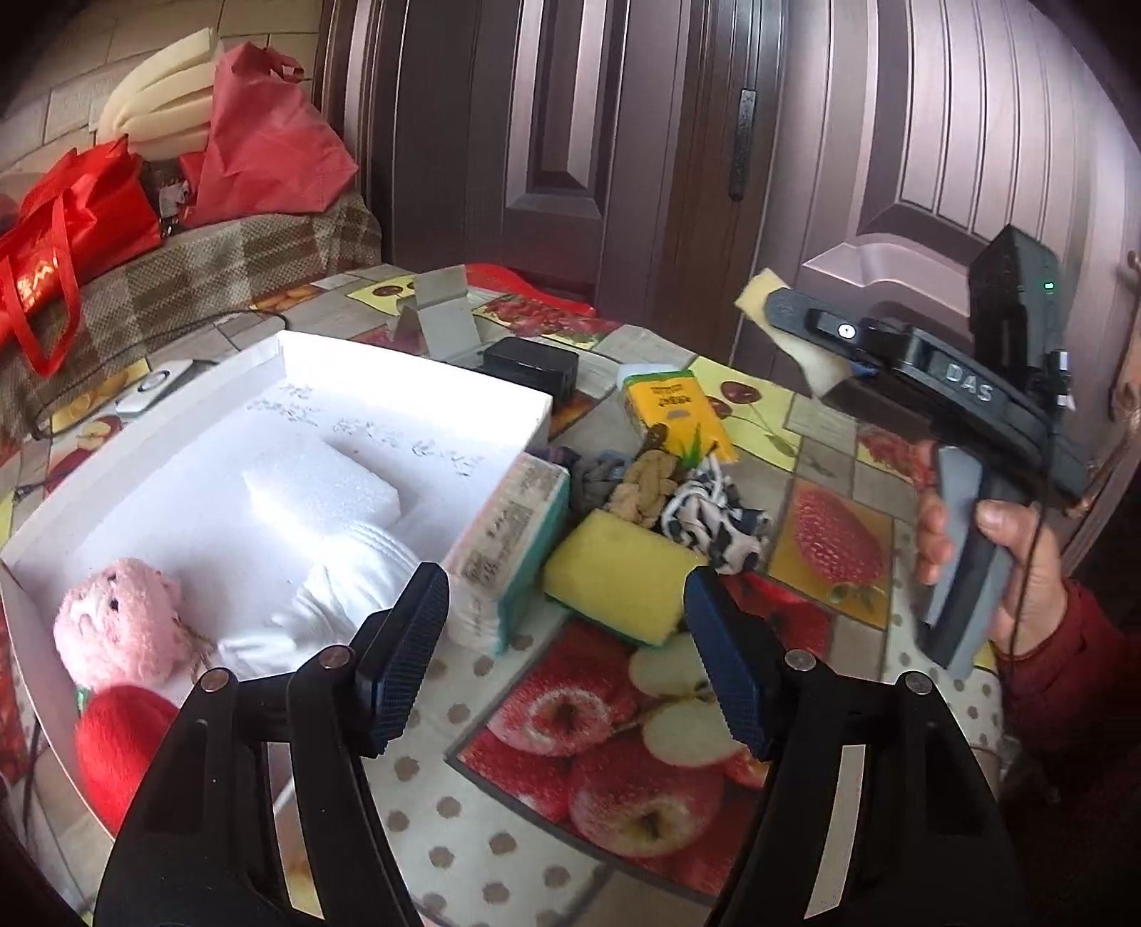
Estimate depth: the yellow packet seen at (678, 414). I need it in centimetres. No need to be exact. about 25 centimetres
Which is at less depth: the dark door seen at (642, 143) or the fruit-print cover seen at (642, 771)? the fruit-print cover
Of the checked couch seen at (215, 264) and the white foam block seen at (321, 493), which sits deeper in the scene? the checked couch
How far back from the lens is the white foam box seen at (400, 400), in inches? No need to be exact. about 11 inches
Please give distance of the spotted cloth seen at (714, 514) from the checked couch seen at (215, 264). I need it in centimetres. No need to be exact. about 70 centimetres
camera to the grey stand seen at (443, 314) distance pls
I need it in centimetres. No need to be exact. about 36 centimetres
